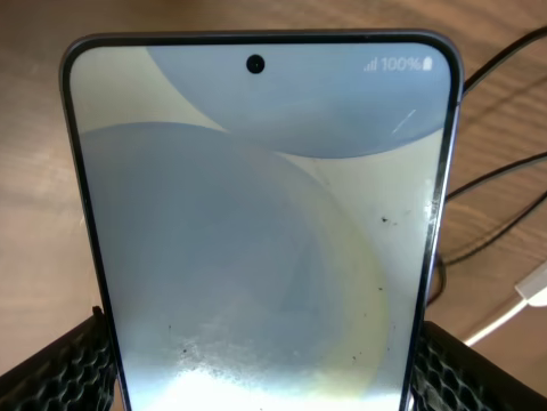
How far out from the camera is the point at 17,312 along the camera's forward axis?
24.7 centimetres

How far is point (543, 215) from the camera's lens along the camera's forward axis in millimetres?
362

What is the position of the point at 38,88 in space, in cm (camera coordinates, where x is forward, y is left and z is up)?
(15.8, 10.2, 5.1)

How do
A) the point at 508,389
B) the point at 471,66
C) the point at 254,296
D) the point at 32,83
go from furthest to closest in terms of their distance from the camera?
the point at 471,66
the point at 32,83
the point at 254,296
the point at 508,389

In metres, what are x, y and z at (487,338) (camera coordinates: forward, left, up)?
(0.572, -0.331, -0.206)

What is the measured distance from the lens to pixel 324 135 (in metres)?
0.07

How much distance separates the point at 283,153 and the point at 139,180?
1.15 inches

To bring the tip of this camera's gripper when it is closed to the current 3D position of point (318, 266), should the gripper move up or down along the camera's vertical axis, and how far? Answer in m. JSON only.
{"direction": "up", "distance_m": 0.021}

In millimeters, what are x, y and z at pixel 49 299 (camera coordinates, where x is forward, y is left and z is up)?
(247, 152, -64)

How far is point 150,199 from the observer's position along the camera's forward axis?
0.07 metres

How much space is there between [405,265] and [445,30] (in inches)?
6.66

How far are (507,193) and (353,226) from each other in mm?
305

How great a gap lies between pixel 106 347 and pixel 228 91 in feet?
0.21

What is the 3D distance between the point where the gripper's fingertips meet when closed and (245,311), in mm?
15

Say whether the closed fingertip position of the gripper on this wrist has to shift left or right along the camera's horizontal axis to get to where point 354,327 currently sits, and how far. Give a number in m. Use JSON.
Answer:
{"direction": "right", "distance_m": 0.021}

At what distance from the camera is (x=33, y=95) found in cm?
16.0

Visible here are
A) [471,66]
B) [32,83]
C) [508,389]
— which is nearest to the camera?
[508,389]

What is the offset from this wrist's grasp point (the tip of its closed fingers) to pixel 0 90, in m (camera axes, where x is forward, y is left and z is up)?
(0.059, 0.114, 0.083)

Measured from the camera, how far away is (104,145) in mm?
71

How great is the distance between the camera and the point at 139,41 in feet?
0.21

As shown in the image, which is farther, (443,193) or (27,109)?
(27,109)

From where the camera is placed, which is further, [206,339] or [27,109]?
[27,109]

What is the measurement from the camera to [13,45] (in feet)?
0.48

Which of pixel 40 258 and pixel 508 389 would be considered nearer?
pixel 508 389

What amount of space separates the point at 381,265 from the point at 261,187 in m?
0.03

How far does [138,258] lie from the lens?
0.08m
